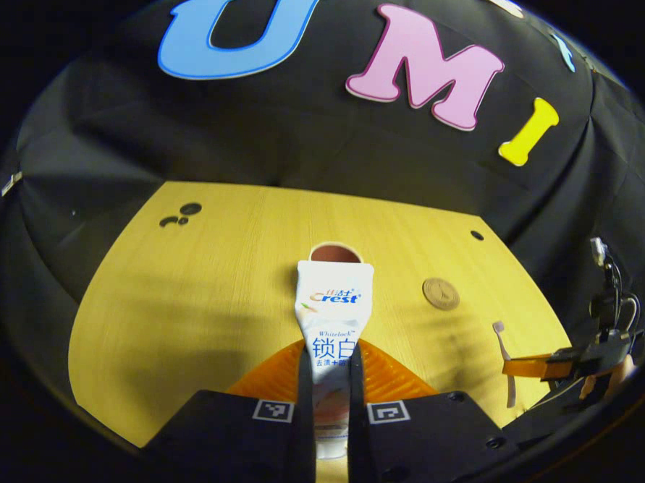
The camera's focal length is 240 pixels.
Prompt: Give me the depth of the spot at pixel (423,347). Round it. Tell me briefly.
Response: 31cm from the camera.

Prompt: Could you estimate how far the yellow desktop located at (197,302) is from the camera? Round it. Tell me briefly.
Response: The yellow desktop located at (197,302) sits about 30cm away.

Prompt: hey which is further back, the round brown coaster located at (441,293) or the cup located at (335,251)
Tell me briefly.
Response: My answer is the round brown coaster.

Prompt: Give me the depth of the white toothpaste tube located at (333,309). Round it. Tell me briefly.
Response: That's 13cm.

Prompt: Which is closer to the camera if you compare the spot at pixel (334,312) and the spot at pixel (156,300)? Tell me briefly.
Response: The spot at pixel (334,312) is closer.

